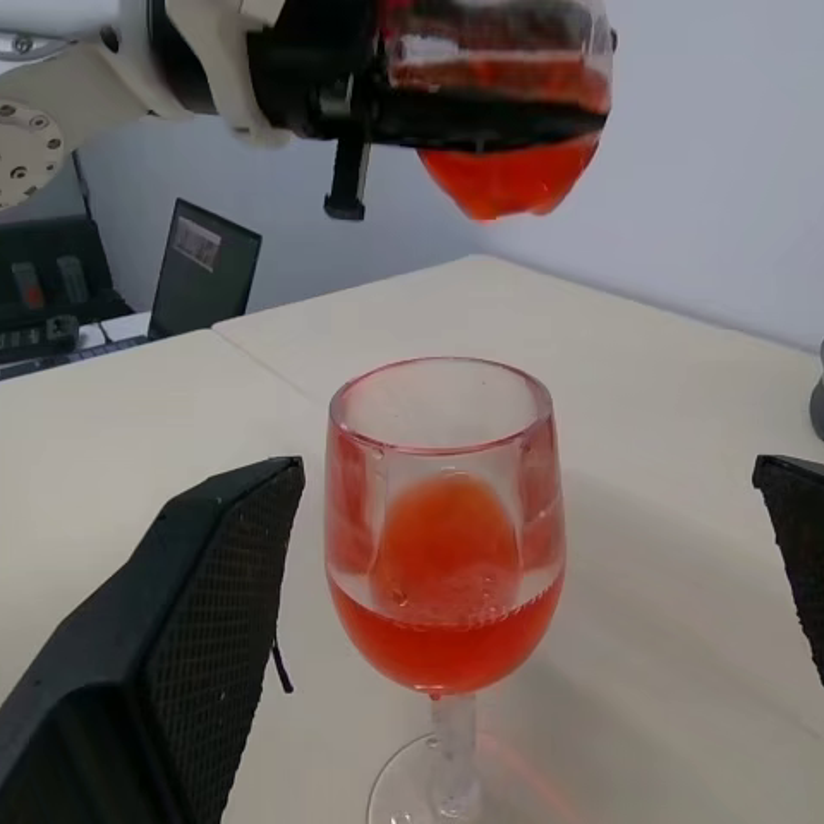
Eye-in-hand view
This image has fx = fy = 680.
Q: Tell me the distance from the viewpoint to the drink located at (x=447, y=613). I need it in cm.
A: about 17.2 centimetres
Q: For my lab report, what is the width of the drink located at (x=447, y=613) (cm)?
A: about 5.4 centimetres
